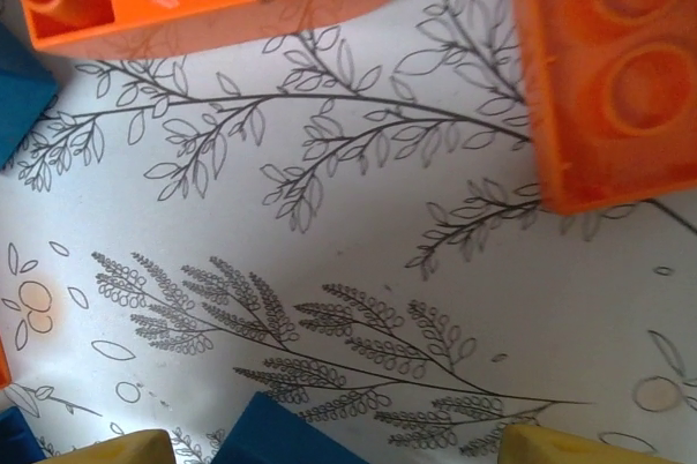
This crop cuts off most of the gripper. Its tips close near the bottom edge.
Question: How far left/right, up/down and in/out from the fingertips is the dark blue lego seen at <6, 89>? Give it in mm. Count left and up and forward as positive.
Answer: +60, +68, +19

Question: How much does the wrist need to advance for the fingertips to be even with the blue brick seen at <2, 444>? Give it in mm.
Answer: 15

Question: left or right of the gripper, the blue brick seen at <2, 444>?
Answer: left

